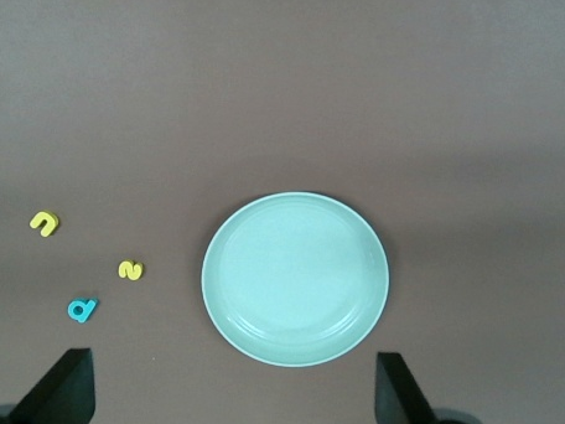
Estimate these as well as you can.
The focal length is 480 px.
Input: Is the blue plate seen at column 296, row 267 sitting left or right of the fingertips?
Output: right
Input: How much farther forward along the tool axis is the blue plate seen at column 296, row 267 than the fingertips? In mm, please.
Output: 355 millimeters
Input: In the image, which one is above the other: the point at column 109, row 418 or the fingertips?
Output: the fingertips
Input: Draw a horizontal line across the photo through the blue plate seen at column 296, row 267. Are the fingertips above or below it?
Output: below
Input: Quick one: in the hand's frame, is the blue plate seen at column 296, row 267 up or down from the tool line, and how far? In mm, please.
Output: down 68 millimeters
